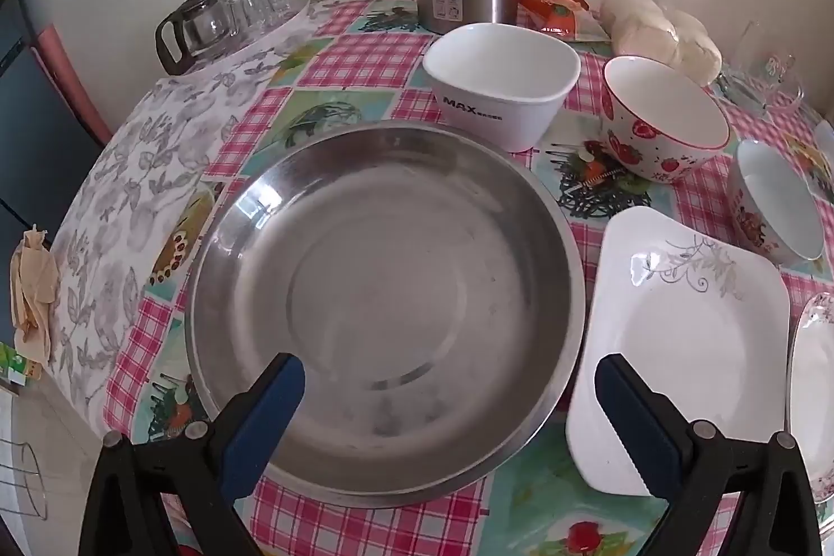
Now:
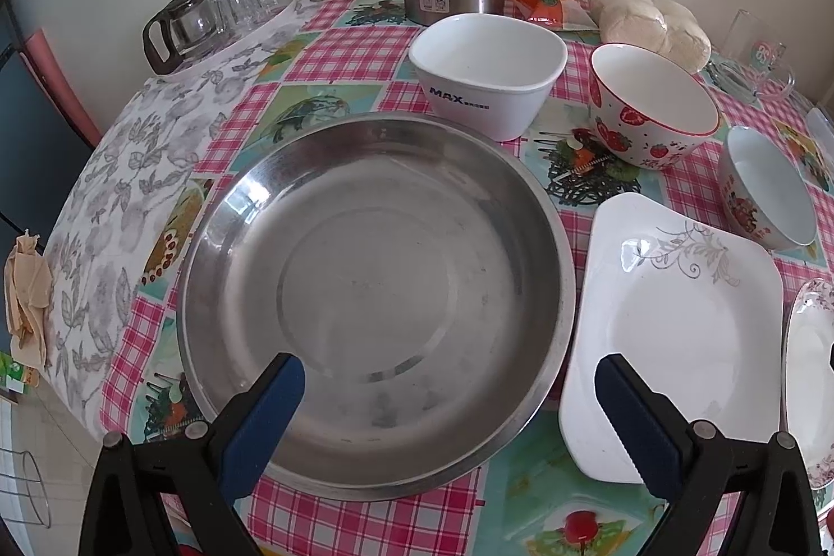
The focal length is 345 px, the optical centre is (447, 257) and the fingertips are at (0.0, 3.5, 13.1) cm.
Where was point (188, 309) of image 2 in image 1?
[196, 312]
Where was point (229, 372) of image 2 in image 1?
[236, 376]
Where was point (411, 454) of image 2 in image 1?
[416, 462]
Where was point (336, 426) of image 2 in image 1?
[341, 432]
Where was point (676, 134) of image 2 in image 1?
[687, 148]
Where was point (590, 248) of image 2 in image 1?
[600, 261]
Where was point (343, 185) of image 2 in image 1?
[354, 192]
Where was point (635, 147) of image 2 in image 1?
[646, 161]
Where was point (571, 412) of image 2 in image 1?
[577, 424]
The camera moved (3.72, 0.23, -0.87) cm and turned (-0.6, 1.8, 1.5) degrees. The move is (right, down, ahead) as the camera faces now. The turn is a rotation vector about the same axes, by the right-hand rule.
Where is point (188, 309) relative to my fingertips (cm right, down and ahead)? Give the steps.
Match in image 1: (196, 312)
Lens distortion: too large to triangulate
Depth ≈ 16.5 cm
Right of the camera ≈ -15.8 cm
Down from the camera ≈ 3.2 cm
Offset = (right, down, depth) - fingertips = (-15.8, 3.2, 16.5) - (0.0, 3.5, 13.1) = (-15.8, -0.3, 3.4) cm
Between the fingers? no
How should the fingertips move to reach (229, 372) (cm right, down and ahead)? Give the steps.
Match in image 1: (236, 376)
Lens distortion: too large to triangulate
Depth ≈ 16.8 cm
Right of the camera ≈ -13.0 cm
Down from the camera ≈ 6.8 cm
Offset = (right, down, depth) - fingertips = (-13.0, 6.8, 16.8) - (0.0, 3.5, 13.1) = (-13.0, 3.3, 3.7) cm
Between the fingers? no
